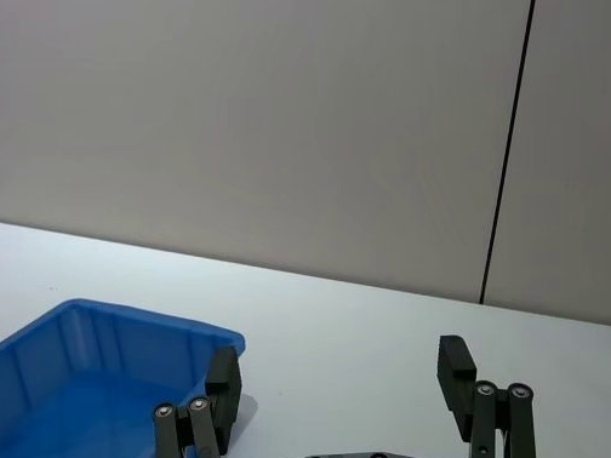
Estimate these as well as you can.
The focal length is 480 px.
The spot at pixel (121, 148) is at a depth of 64.2 centimetres.
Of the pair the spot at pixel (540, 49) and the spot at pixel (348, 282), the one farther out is the spot at pixel (348, 282).
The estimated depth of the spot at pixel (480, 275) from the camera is 53.0 centimetres.
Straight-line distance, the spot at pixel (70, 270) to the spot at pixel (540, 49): 59.3 centimetres.
